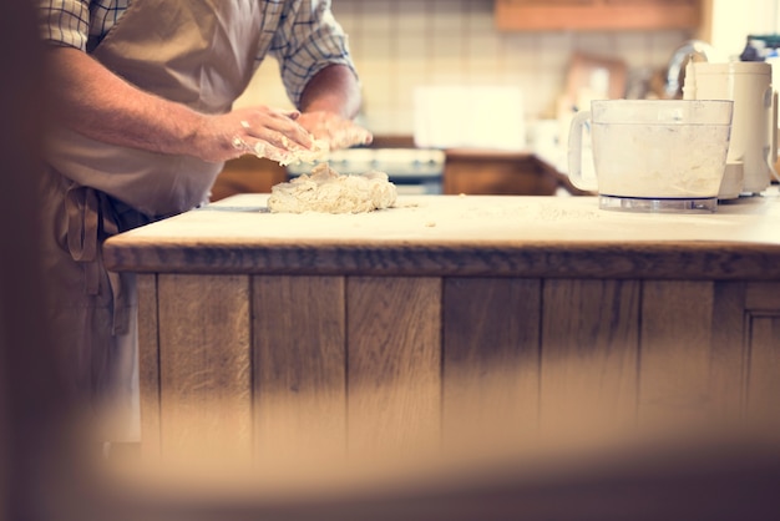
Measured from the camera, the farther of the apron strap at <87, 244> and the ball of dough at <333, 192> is the apron strap.
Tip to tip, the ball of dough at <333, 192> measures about 0.20 m.
